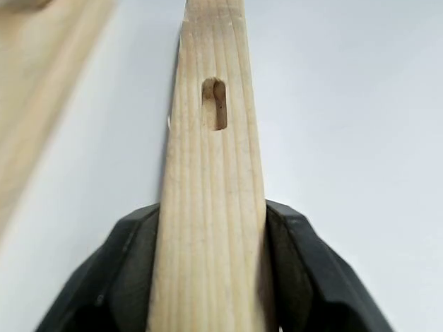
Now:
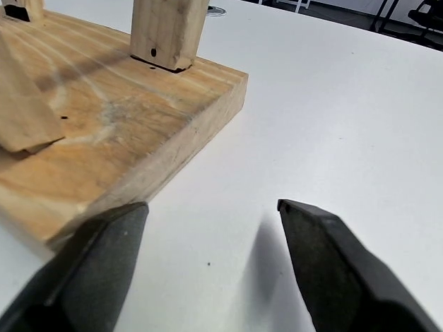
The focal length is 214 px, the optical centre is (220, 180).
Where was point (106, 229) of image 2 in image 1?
on the gripper
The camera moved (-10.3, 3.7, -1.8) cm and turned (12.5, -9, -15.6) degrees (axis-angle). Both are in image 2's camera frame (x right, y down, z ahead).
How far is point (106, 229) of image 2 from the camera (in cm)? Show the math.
Same point in image 1: it moves with the camera, so can't triangulate
Estimated depth ≈ 6.6 cm
